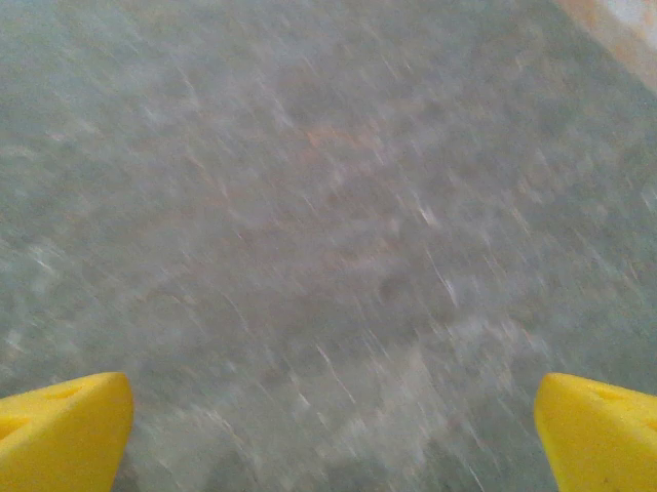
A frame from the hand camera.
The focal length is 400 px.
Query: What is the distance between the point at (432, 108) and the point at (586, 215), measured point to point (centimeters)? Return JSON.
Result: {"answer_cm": 10.4}
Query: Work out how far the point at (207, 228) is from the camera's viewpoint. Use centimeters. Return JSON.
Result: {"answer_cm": 19.9}
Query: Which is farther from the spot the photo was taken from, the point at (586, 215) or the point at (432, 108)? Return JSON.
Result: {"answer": "point at (432, 108)"}
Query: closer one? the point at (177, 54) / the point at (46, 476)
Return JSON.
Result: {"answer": "point at (46, 476)"}
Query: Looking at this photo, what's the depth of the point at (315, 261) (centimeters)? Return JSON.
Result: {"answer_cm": 18.8}
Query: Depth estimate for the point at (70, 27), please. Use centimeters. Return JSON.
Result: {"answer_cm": 29.7}
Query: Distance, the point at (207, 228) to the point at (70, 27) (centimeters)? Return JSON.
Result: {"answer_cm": 22.7}
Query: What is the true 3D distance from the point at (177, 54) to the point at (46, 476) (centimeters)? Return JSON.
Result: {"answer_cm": 27.6}
